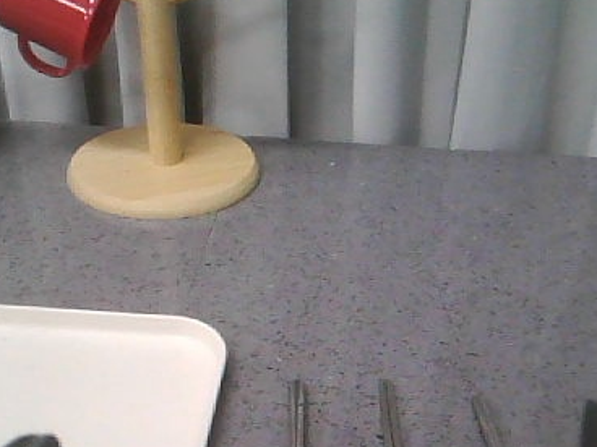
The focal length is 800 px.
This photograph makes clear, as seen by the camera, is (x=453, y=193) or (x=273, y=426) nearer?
(x=273, y=426)

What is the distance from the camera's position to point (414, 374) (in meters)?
0.445

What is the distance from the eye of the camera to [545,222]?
59.6 centimetres

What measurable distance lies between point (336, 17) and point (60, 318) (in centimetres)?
35.5

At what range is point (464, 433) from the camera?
0.407m

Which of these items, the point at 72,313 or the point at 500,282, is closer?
the point at 72,313

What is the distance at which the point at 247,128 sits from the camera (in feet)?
2.339

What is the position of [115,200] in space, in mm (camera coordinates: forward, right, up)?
(586, -133, 17)

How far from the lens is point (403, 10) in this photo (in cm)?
65.7

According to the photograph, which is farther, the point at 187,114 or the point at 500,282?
the point at 187,114

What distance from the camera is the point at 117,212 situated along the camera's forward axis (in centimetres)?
58.6

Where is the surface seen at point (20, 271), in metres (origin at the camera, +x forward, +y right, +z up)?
(0.520, -0.179, -0.031)

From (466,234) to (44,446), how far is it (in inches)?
19.54

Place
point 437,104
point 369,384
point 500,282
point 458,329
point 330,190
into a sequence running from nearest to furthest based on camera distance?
point 369,384
point 458,329
point 500,282
point 330,190
point 437,104

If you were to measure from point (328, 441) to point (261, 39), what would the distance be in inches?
14.83

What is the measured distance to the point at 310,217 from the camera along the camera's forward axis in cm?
59.2

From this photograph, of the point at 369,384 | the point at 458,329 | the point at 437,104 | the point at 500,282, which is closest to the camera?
the point at 369,384

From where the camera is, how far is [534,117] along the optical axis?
695 millimetres

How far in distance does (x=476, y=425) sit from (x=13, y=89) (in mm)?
503

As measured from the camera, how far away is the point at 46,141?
683 mm

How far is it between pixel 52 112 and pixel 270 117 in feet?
0.632

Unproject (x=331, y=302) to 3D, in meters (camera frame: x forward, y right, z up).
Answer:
(0.502, 0.021, -0.050)

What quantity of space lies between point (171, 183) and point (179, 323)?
175 millimetres
